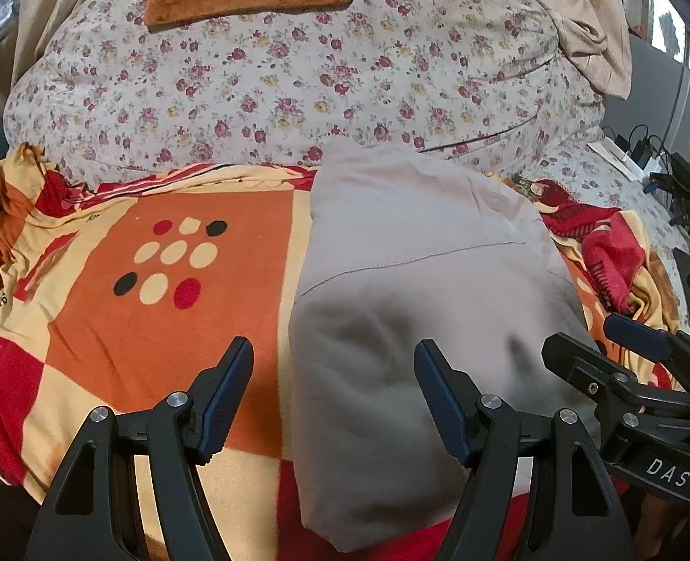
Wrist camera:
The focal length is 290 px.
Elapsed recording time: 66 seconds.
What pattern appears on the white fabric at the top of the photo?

A floral print.

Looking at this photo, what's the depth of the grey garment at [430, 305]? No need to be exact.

About 17 cm.

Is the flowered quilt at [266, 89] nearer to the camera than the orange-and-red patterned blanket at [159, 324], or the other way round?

The orange-and-red patterned blanket.

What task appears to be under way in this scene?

Folding a garment.

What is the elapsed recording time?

The elapsed recording time is 66 seconds.

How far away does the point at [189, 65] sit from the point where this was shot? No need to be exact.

About 35 cm.

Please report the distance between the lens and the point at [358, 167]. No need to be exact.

About 25 cm.

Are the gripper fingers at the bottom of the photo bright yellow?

No, they are black and dark blue.

